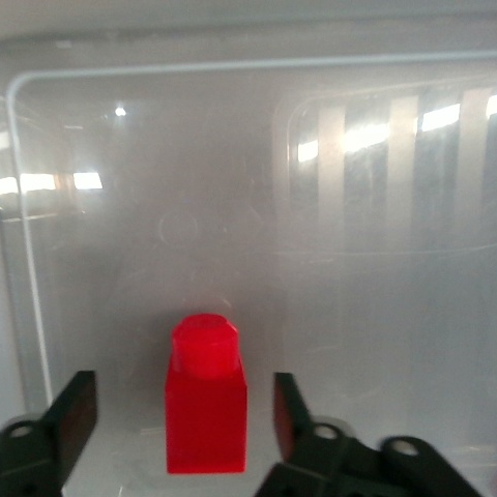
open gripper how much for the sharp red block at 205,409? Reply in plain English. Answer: The sharp red block at 205,409 is approximately 3.1 cm in width.
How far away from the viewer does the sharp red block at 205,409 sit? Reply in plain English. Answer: In this image, the depth of the sharp red block at 205,409 is roughly 14.9 cm.
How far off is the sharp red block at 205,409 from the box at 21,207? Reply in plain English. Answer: The segment joining the box at 21,207 and the sharp red block at 205,409 has a length of 11.4 cm.
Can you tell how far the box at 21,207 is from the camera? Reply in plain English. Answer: The camera sees the box at 21,207 at a depth of 17.3 cm.
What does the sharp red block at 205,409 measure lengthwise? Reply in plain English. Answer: The length of the sharp red block at 205,409 is about 6.1 cm.
